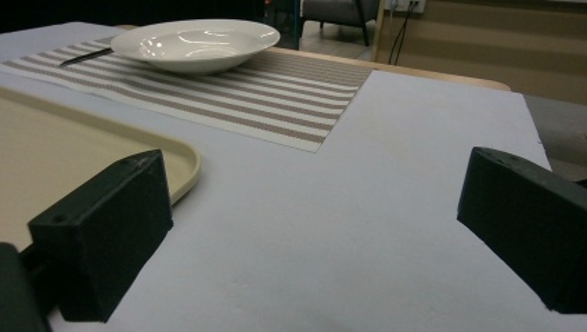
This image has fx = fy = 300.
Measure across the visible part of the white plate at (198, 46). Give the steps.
Actual span ≈ 18.5 cm
Edge pixels: (111, 47), (267, 47)
Span in pixels = 267 - 111 = 156 px
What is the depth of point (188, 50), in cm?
43.9
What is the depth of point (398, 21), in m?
1.373
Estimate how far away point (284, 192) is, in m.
0.202
